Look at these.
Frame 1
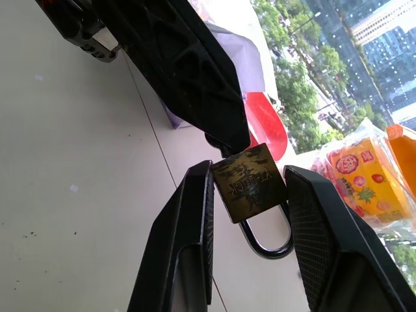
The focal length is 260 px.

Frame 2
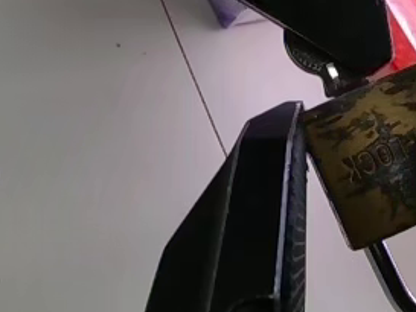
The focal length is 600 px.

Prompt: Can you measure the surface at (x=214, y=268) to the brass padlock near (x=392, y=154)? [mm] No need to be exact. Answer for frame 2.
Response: I'd say 45 mm.

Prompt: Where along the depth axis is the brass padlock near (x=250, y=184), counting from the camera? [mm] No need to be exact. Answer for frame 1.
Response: It's about 100 mm away.

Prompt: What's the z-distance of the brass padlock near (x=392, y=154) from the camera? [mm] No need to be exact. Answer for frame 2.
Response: Around 97 mm.

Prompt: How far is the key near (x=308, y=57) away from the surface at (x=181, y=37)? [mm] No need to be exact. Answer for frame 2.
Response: Around 172 mm, point to point.

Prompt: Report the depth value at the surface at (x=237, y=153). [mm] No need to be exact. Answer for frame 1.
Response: I'd say 107 mm.

